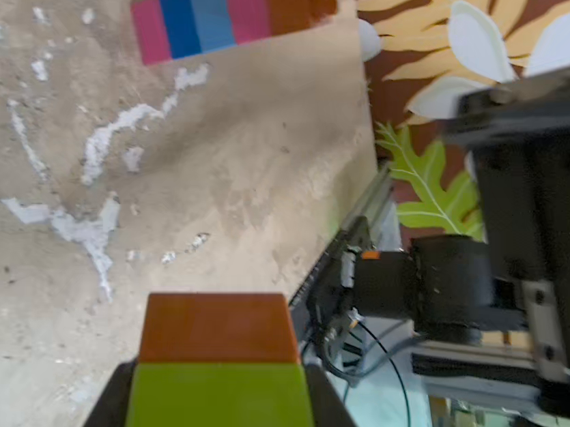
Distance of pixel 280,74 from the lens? Maybe 39.7 cm.
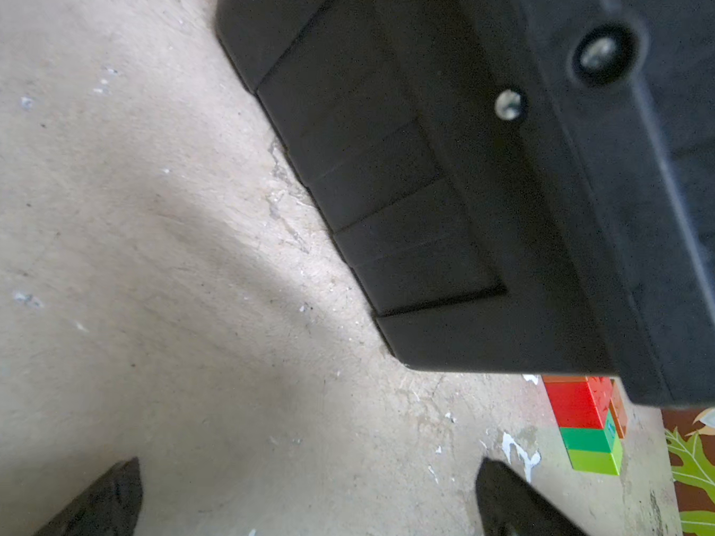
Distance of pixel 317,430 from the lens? Maybe 13.9 cm.
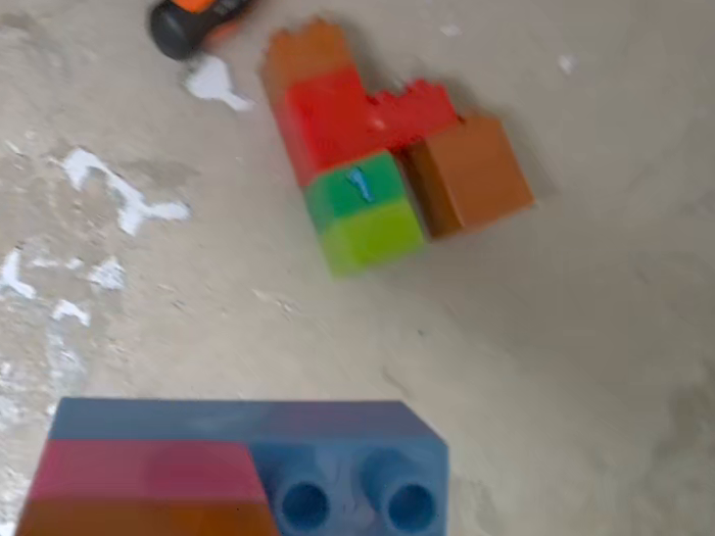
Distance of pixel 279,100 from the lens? Maybe 30.4 cm.
